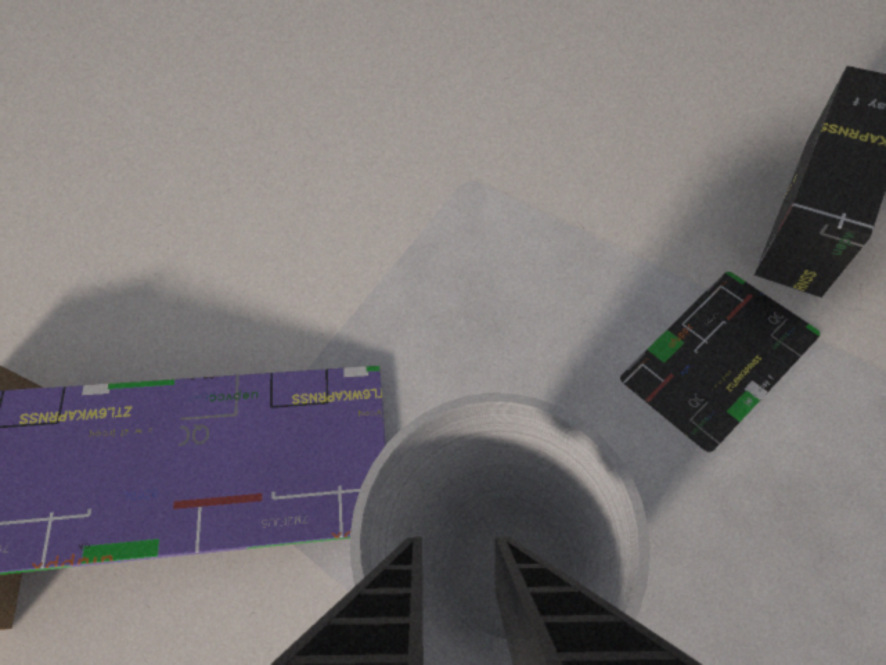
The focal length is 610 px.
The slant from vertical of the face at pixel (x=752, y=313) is 90 degrees.
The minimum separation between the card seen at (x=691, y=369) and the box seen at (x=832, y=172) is 0.6 centimetres.
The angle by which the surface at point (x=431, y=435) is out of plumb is 7 degrees.
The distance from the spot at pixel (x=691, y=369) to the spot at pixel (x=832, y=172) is 10.8 centimetres.
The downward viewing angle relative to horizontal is 62 degrees.
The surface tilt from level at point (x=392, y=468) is 83 degrees.
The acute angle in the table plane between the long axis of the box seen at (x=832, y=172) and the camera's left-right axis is 61 degrees.
